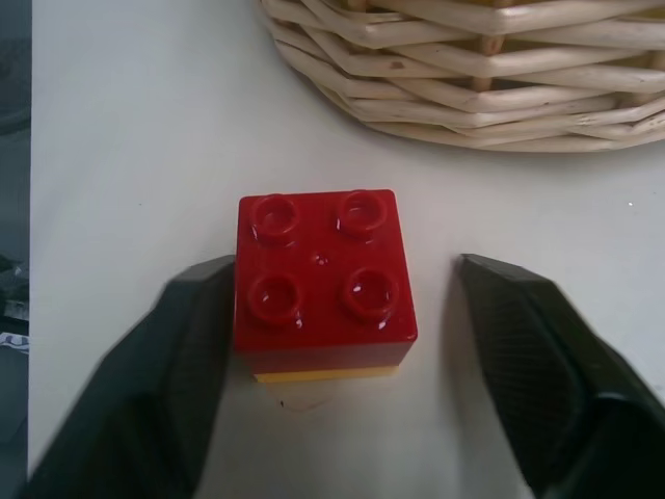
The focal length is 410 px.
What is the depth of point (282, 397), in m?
0.091
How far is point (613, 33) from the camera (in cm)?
7.5
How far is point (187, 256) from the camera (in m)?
0.108
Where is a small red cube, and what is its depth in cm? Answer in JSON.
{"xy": [321, 274], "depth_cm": 7.8}
